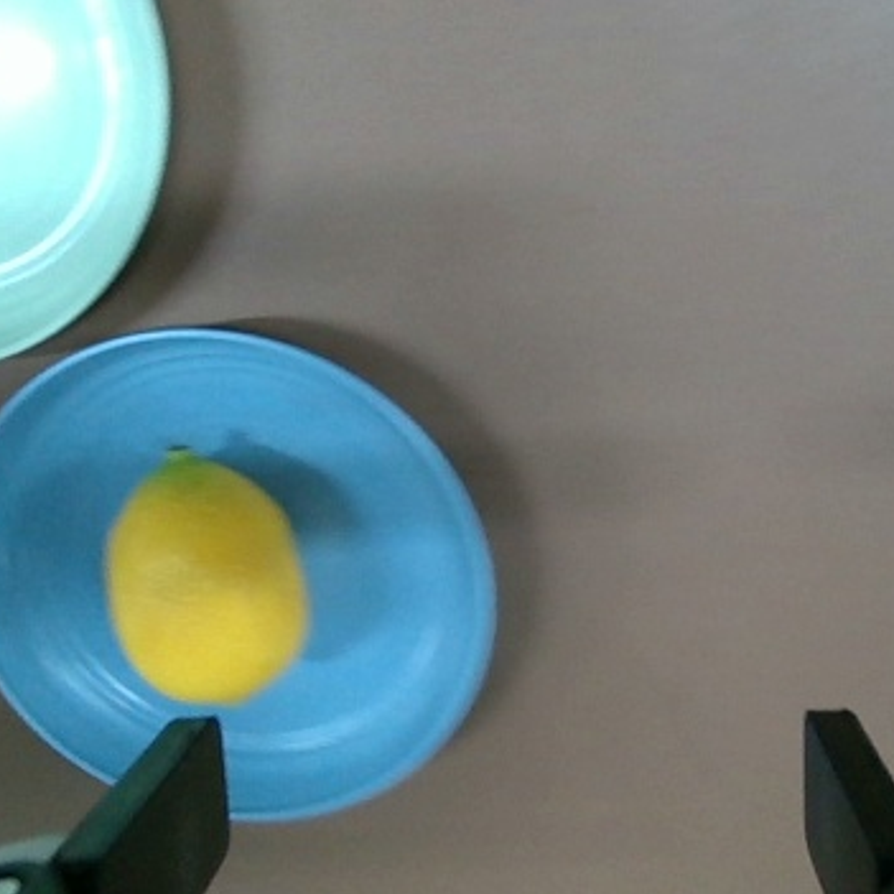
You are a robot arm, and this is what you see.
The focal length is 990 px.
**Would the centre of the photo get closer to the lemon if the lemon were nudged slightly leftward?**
No.

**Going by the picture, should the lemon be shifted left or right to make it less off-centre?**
Right.

